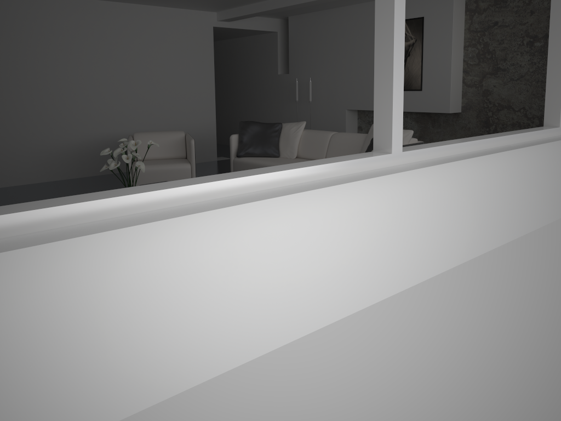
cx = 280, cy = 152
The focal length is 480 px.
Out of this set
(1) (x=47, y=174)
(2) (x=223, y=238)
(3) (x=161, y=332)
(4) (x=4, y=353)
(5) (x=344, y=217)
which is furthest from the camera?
(1) (x=47, y=174)

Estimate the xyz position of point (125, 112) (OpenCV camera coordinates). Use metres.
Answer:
(-2.33, -0.61, 7.23)

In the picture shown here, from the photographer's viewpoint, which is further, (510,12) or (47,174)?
(47,174)

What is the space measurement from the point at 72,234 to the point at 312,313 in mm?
1519

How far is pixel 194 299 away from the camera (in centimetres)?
199

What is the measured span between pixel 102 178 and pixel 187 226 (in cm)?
529

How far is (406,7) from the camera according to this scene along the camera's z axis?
6776 mm

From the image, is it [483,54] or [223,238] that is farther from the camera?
[483,54]

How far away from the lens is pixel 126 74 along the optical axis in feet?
23.6

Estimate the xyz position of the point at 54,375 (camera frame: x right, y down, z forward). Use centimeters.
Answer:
(-77, 76, 165)

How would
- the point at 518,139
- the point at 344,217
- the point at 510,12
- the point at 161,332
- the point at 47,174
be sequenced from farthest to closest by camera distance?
the point at 47,174
the point at 510,12
the point at 518,139
the point at 344,217
the point at 161,332

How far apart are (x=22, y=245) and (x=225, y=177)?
697mm

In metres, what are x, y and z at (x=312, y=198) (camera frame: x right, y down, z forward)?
(0.16, 0.22, 2.38)

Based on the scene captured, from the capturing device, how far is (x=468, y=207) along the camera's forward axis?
11.0 feet

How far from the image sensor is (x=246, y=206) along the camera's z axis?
6.95 ft

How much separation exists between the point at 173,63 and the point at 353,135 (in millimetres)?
3556

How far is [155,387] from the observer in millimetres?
1911

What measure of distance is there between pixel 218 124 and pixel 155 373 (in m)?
9.08

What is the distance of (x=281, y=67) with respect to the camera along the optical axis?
9.09 m

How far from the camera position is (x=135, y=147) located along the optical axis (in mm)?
4200

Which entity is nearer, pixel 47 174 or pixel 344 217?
pixel 344 217

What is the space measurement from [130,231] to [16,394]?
0.62 meters

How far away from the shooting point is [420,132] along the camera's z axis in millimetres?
7126
